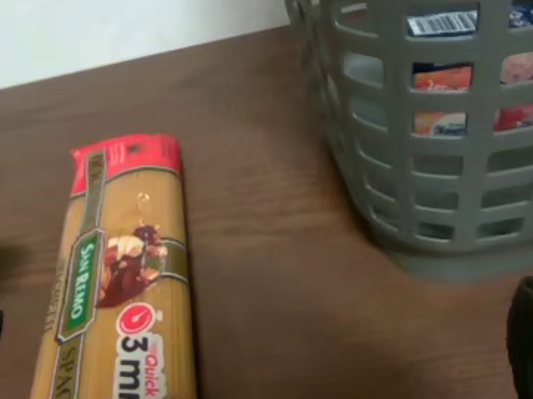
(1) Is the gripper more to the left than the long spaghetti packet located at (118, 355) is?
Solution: No.
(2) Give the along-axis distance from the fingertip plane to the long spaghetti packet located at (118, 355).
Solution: Close to 9.1 centimeters.
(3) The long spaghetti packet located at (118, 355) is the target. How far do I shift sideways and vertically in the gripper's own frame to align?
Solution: You'd move 5.1 centimeters to the left and 12.3 centimeters down.
